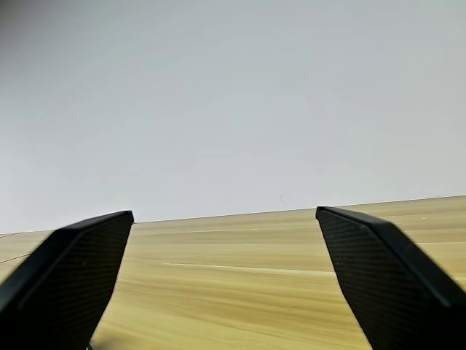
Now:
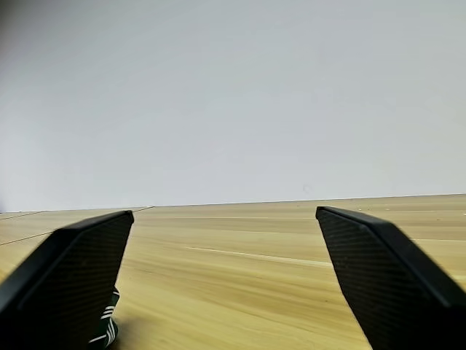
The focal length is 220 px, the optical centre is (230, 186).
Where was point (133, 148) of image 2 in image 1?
[113, 165]
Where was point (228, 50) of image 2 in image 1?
[204, 70]
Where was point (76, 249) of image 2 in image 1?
on the gripper
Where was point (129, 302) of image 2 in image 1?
[104, 322]
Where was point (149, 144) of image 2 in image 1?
[129, 161]
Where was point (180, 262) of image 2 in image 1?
[159, 278]
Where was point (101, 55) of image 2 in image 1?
[79, 75]
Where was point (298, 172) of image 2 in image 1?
[276, 183]
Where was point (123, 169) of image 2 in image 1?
[103, 186]
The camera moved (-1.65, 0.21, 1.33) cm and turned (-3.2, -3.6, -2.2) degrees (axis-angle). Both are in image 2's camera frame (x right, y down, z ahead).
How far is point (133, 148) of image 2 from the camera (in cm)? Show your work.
Same point in image 1: (113, 165)
Lens distortion: small
Corrected for the turn = (113, 165) rotated by (3.2, 3.6, 2.2) degrees = (130, 149)
Disparity in x = 130 − 133 = -3 px, too small to triangulate
Depth by eye ≈ 83.3 cm
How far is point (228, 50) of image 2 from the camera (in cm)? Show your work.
Same point in image 1: (204, 70)
Lens distortion: small
Corrected for the turn = (204, 70) rotated by (3.2, 3.6, 2.2) degrees = (222, 54)
Disparity in x = 222 − 228 = -6 px, too small to triangulate
Depth by eye ≈ 61.3 cm
